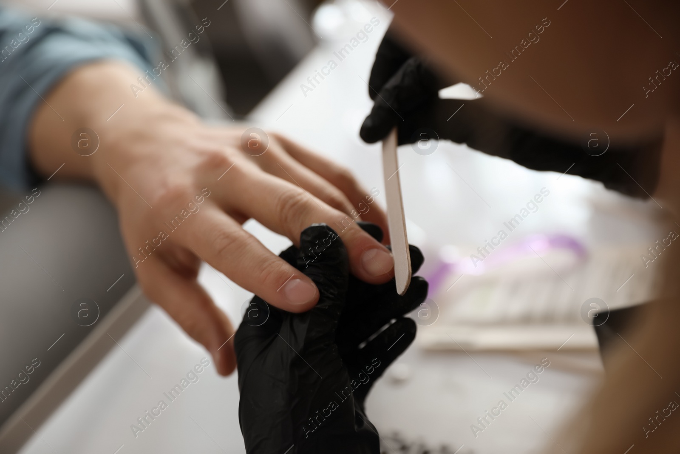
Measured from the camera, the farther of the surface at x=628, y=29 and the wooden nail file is the wooden nail file.
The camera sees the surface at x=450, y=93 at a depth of thirty-eight centimetres.
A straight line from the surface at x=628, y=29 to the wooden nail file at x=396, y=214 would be fourteen centimetres long.
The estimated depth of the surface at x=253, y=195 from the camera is thirty-seven centimetres.
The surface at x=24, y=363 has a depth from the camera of thirty-eight centimetres.
